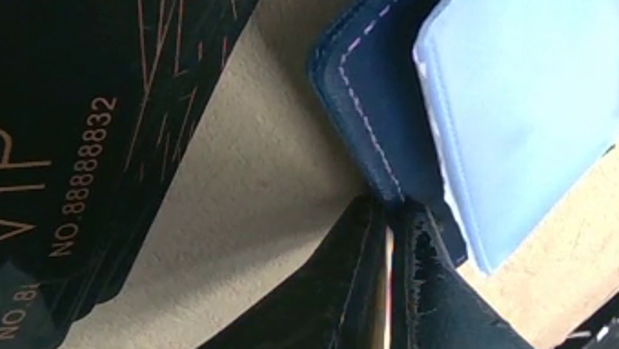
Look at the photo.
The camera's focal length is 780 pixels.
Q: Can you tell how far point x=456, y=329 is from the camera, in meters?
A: 0.085
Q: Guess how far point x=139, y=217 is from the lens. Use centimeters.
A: 11.5
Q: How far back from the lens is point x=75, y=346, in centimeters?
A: 13.9
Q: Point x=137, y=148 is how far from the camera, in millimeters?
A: 99
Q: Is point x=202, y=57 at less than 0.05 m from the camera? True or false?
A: False
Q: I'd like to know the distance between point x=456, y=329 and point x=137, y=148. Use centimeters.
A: 4.4
